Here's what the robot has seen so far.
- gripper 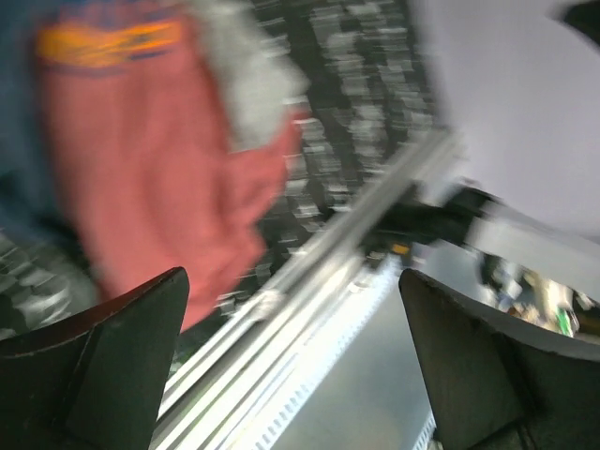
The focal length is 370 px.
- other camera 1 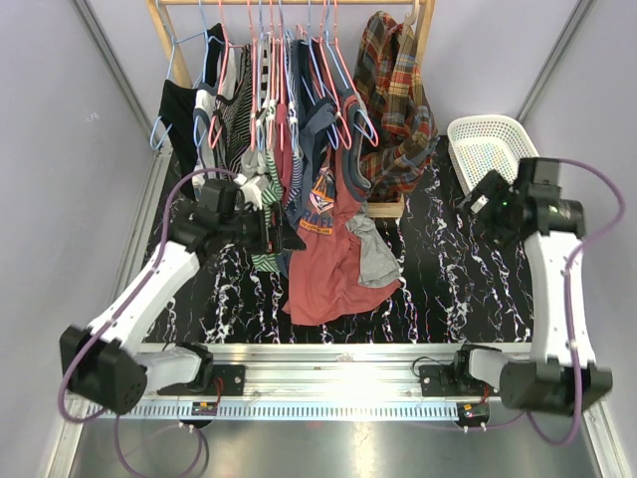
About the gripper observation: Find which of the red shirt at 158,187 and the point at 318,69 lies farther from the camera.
point at 318,69
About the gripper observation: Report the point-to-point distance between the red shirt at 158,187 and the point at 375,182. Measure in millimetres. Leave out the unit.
393
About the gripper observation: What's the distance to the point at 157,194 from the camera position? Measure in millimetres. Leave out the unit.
268
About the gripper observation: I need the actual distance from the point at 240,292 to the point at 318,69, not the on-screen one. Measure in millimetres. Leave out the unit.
306
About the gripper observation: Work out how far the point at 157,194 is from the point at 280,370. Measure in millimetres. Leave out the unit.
286
